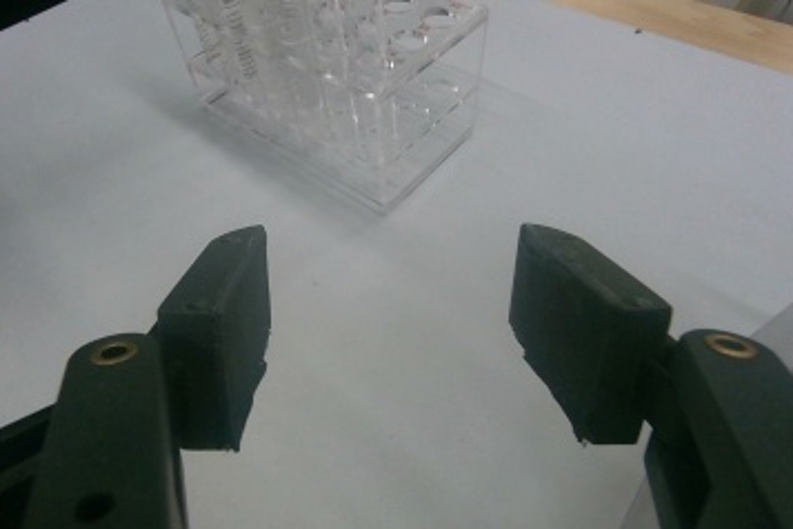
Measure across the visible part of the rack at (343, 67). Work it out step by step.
Real span ≈ 16.5 cm
Opposite edges: (212, 107), (474, 107)
Span in pixels = 474 - 212 = 262 px
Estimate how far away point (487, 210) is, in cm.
24.6
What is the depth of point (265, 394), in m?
0.20
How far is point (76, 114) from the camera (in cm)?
31.7
